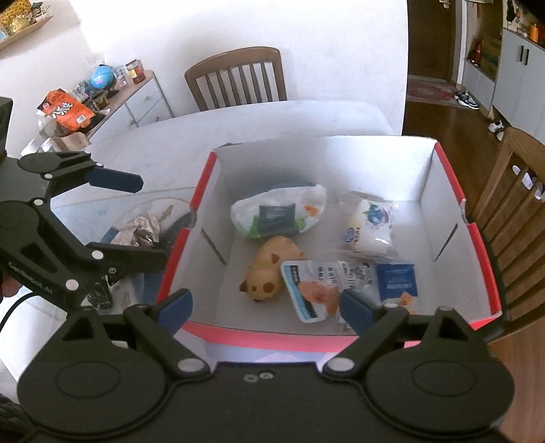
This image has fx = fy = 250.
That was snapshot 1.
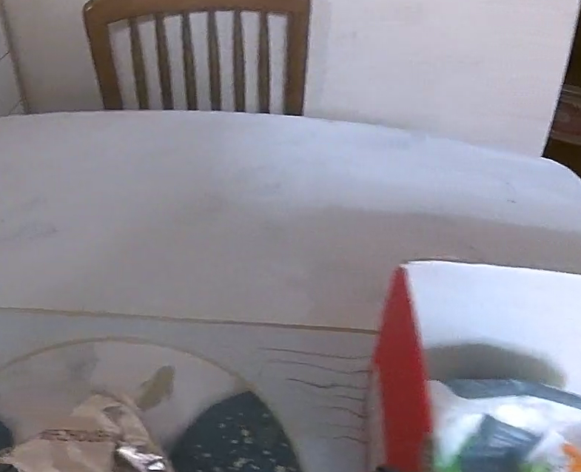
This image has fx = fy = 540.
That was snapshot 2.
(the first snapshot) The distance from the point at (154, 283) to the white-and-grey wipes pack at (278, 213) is 20 cm.
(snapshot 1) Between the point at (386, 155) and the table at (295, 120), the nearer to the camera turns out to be the point at (386, 155).
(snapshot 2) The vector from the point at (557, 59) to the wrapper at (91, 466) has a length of 125 cm.
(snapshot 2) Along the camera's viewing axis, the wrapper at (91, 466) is 21 cm out.
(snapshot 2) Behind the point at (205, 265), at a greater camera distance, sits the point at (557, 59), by 72 cm.
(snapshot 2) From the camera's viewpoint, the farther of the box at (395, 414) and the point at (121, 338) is the point at (121, 338).
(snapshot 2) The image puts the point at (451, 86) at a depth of 116 cm.
